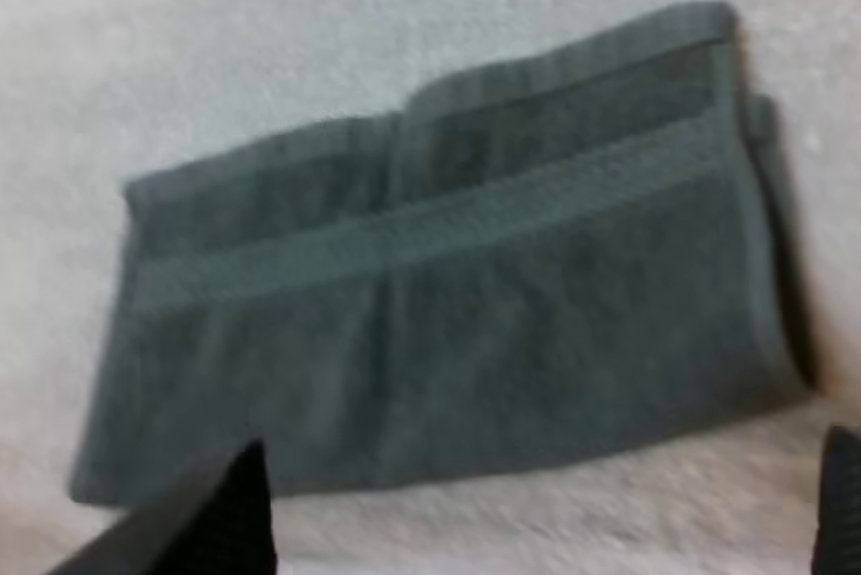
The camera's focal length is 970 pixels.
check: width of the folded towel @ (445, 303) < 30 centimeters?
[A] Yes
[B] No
A
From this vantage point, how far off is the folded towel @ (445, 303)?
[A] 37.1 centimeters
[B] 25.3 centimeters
A
